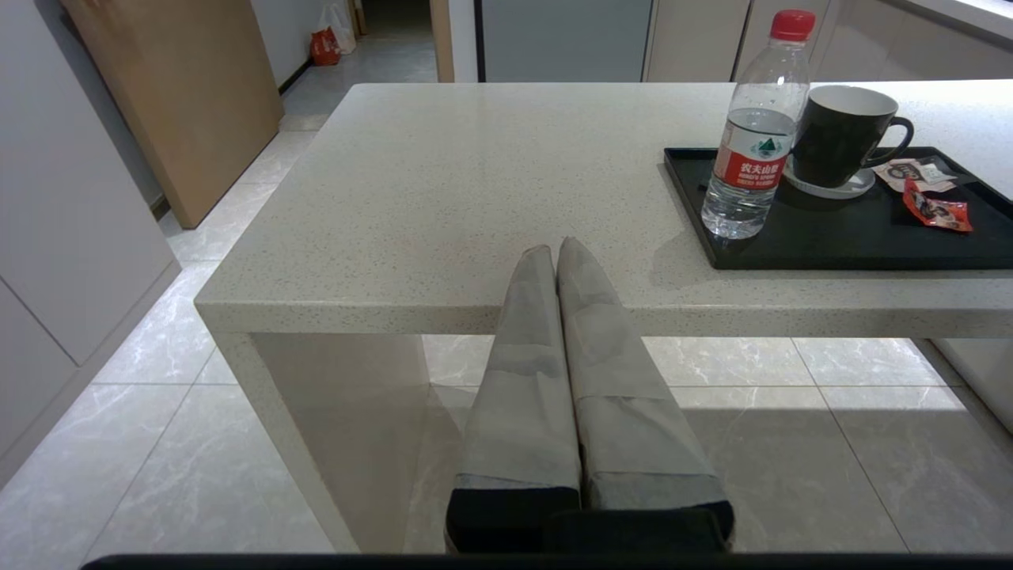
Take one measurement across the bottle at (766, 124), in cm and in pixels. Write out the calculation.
Actual size ≈ 6.1 cm
Opposite edges: (728, 113), (795, 133)
Apparent size = √((795 - 728)² + (133 - 113)²) = 70 px
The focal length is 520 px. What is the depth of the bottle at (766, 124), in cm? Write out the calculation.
Distance = focal length · actual size / apparent size = 520 · 6.1 / 70 = 45.3 cm
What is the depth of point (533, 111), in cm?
83.6
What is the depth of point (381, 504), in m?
0.974
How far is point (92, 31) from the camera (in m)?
1.630
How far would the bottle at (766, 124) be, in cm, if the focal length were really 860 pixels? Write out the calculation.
Distance = focal length · actual size / apparent size = 860 · 6.1 / 70 = 74.9 cm
